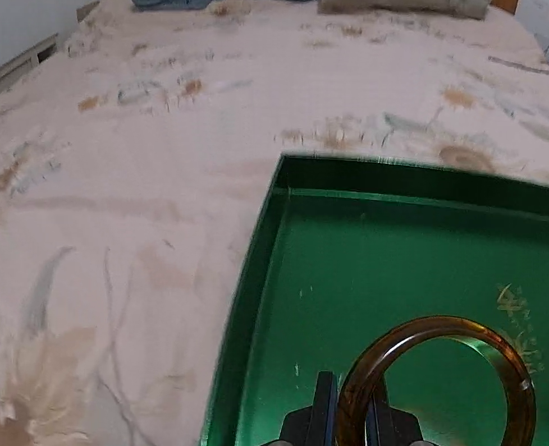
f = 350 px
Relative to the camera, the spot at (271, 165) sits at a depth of 28cm.
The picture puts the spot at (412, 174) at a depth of 23cm.
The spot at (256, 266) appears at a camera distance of 18cm.
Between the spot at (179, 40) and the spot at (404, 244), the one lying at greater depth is the spot at (179, 40).
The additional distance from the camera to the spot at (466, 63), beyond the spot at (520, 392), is 47cm.
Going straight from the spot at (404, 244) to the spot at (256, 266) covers 9cm.
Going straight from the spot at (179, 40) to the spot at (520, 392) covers 93cm.
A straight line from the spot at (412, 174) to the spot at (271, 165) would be 11cm long.
